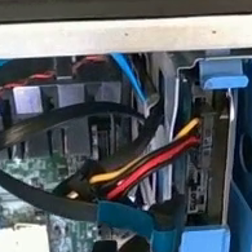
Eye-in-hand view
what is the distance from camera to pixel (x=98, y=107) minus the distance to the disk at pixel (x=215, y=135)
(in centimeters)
about 4.3 centimetres
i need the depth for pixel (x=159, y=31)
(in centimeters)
about 16.2 centimetres
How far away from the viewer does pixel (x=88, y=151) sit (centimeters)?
about 26.4 centimetres
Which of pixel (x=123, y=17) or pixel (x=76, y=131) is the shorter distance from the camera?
pixel (x=123, y=17)
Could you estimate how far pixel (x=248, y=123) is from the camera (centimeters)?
about 24.1 centimetres
